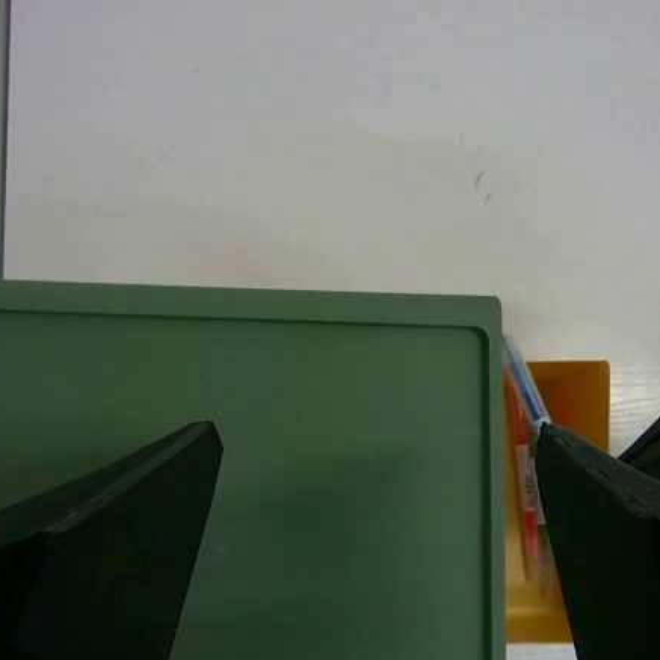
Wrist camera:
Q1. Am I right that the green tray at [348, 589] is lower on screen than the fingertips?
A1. yes

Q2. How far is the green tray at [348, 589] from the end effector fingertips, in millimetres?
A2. about 86 mm

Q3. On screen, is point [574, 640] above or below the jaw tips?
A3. below

